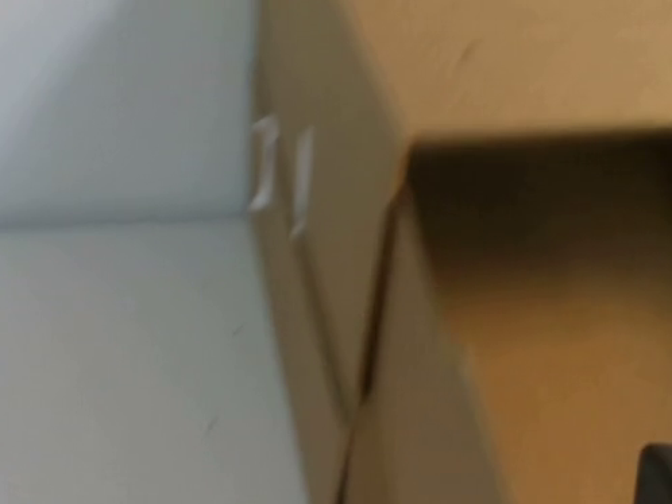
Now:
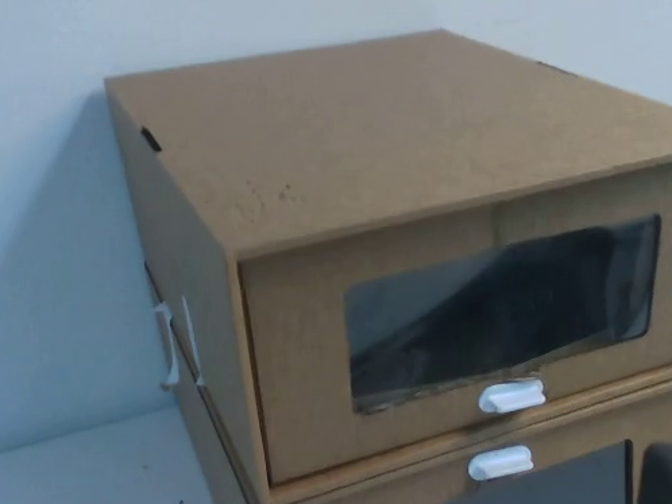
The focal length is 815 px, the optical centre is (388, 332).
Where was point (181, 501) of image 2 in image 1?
[241, 329]
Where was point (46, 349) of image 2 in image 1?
[126, 133]
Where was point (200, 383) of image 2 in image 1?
[297, 232]
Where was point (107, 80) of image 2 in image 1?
out of view
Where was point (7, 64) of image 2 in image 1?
out of view
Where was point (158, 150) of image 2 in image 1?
out of view
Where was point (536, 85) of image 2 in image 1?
out of view
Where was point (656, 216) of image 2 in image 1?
out of view
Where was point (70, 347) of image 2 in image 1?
[151, 135]
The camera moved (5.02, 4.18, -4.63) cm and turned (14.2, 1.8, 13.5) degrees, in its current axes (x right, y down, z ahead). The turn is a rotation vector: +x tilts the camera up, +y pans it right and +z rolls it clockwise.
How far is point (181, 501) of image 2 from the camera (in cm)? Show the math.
Match in image 1: (241, 329)
Lens distortion: small
Without the rotation = (241, 329) rotated by (-14.2, -1.8, -13.5) degrees = (237, 573)
Disparity in y = 573 − 501 = 72 px
Pixels from centre = 573 − 332 = 241 px
Depth = (focal length × move down − pixels from centre × move ahead) / disparity = (815 × 4.18 − 241 × (-4.63)) / 72 = (3406.7 − (-1115.83)) / 72 = 4522.53 / 72 = 62.8 cm
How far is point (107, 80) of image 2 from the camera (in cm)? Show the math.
Match in image 1: out of view, so can't triangulate
Estimated depth ≈ 59.7 cm
